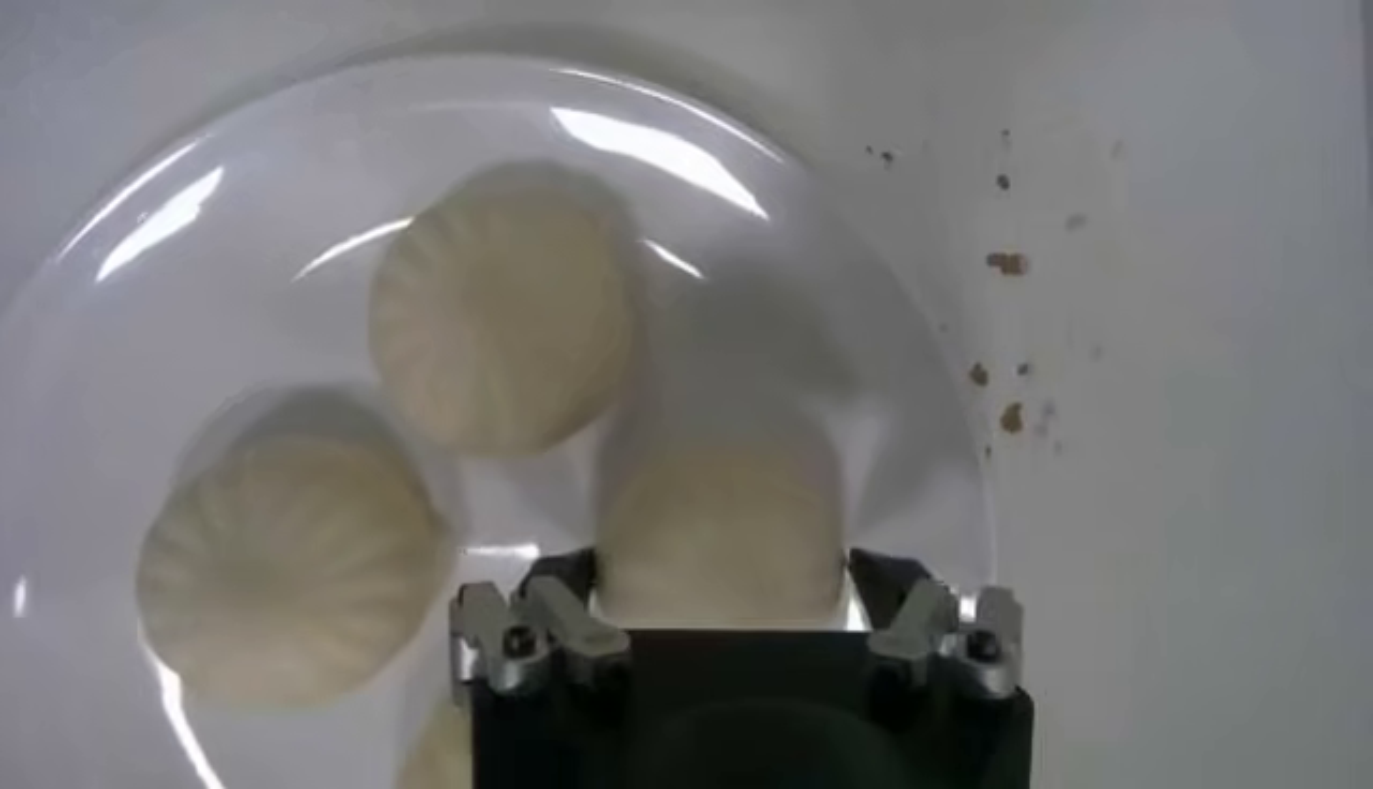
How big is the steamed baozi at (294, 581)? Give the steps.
True span ≈ 7.4 cm
Endpoints: (218, 466), (362, 682)
Span in the image = √((362 − 218)² + (682 − 466)²) = 260 px
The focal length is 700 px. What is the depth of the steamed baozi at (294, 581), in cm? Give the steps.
Distance from the camera = focal length × true span ÷ span in the image = 700 × 7.4 ÷ 260 = 19.9 cm
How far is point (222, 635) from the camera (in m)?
0.19
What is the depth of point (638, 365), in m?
0.24
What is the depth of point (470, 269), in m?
0.20
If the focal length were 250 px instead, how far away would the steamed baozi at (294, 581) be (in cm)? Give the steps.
Distance from the camera = focal length × true span ÷ span in the image = 250 × 7.4 ÷ 260 = 7.1 cm
